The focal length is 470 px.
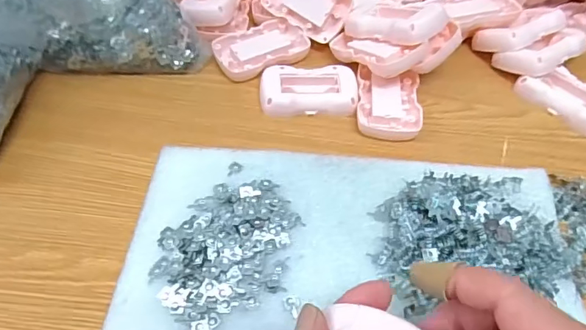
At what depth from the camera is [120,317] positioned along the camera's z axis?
29.5 cm

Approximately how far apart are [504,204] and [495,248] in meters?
0.055

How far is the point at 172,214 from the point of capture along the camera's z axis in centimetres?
34.1

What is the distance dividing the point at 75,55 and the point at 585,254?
17.68 inches

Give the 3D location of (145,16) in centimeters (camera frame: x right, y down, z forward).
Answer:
(-12.5, -12.6, 40.4)

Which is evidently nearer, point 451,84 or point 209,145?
point 209,145

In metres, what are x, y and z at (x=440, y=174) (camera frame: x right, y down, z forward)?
(0.113, 0.007, 0.365)

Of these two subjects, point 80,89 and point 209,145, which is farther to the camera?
point 80,89

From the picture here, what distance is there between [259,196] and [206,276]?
72 mm

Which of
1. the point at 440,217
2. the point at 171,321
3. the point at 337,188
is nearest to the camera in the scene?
the point at 171,321

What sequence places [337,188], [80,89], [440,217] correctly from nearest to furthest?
[440,217], [337,188], [80,89]

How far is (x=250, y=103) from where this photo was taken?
16.80 inches

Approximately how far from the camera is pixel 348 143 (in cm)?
40.1

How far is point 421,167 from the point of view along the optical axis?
37.5 centimetres

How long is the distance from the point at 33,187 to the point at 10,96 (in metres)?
0.081

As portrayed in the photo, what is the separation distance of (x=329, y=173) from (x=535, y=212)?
0.155 m

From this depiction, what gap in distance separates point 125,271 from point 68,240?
0.060 m

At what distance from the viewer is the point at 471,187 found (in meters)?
0.353

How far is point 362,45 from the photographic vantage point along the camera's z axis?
43.9 cm

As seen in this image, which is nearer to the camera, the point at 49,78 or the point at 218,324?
the point at 218,324

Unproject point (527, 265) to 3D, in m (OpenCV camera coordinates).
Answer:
(0.153, 0.065, 0.308)

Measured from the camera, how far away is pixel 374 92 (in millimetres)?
424

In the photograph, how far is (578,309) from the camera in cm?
31.1
